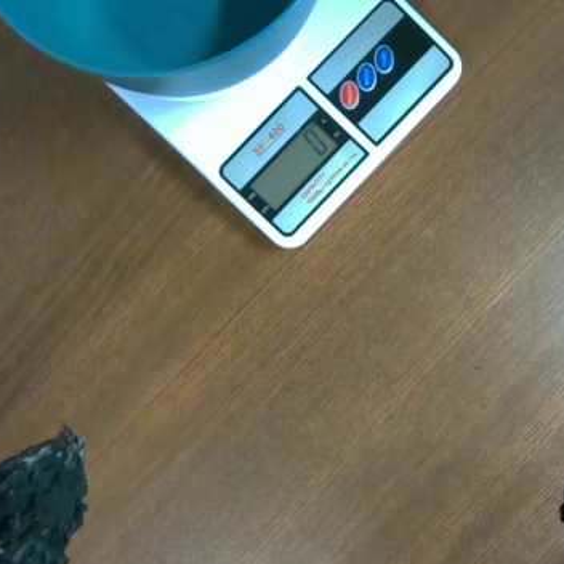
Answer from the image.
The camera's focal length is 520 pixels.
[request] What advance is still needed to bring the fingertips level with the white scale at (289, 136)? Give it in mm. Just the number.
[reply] 233
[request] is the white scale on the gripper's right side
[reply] no
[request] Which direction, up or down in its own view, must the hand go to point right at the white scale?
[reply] up
